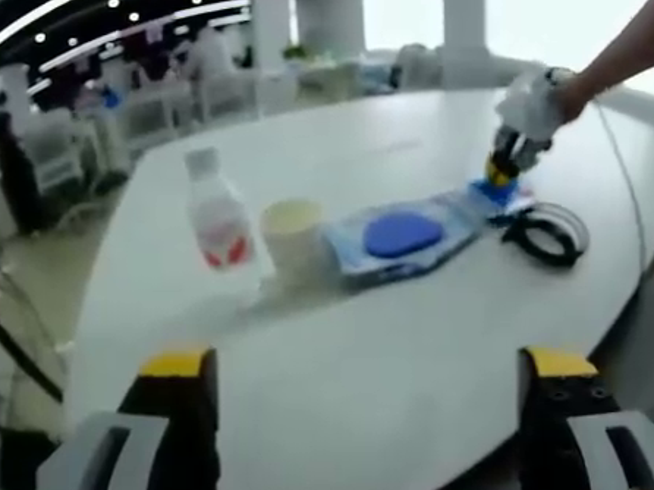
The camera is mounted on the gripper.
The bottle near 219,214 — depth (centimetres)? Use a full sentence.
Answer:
The distance between the lens and the bottle near 219,214 is 25.8 cm.
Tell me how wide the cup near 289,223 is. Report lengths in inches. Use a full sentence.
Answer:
Width-wise, the cup near 289,223 comes in at 2.3 in.
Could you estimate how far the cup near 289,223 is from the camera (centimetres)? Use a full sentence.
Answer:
The estimated depth of the cup near 289,223 from the camera is 31.6 cm.
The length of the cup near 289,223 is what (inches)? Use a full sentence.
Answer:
The overall length of the cup near 289,223 works out to 4.0 in.
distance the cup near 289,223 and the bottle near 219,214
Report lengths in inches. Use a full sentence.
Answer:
The cup near 289,223 and the bottle near 219,214 sit about 3.1 in from each other.
